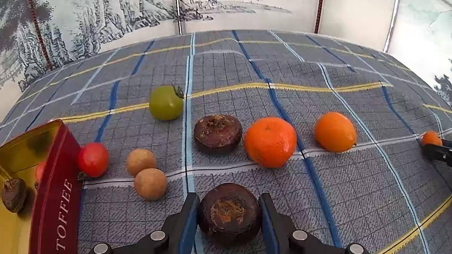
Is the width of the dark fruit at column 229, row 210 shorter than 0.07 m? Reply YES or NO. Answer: YES.
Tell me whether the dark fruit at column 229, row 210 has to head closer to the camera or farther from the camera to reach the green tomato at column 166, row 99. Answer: Farther.
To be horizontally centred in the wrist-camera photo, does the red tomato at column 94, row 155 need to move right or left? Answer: Right.
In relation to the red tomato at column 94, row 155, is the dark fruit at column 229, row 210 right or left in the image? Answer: Right.
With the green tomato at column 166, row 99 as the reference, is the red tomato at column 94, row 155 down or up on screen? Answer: Down.
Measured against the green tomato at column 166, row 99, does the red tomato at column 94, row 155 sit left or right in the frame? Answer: Left.
